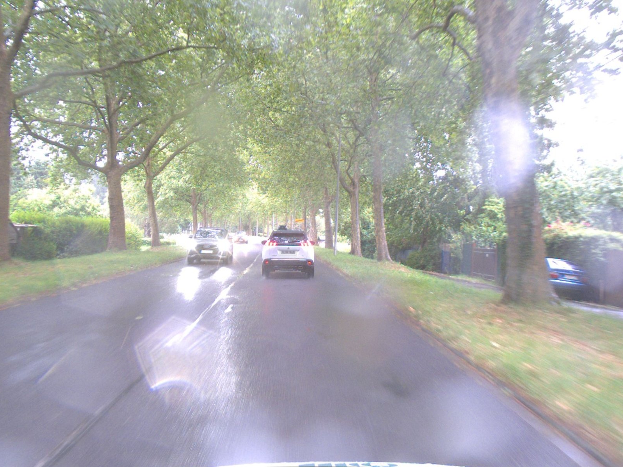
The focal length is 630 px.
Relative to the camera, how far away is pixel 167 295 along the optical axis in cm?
1400

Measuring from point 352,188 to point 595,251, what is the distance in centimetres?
2132

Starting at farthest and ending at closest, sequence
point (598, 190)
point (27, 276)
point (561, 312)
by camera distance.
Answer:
1. point (598, 190)
2. point (27, 276)
3. point (561, 312)

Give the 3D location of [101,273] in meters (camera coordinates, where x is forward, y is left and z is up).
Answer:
(18.55, 6.19, -1.10)

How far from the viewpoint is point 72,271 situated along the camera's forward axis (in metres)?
18.2

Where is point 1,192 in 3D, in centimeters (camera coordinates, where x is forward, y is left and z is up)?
(1945, 956, 122)

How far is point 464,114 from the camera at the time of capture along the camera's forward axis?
58.0ft

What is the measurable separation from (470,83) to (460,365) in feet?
44.7

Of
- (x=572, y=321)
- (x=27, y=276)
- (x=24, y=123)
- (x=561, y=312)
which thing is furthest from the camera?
(x=24, y=123)

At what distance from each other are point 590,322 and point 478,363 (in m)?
4.31

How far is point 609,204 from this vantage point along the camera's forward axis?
26958 millimetres

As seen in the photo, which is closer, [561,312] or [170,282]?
[561,312]

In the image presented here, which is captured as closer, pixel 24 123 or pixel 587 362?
pixel 587 362

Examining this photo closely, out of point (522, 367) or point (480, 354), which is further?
point (480, 354)

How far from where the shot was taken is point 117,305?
12257mm

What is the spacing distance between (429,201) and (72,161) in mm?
23827

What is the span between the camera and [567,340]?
27.8 feet

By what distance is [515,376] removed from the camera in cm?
640

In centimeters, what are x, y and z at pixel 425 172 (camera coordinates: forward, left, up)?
(3082, -561, 287)

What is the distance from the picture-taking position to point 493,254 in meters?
33.9

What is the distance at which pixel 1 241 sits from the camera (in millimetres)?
19464

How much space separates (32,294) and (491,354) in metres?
10.1

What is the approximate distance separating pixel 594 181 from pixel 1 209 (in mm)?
23151
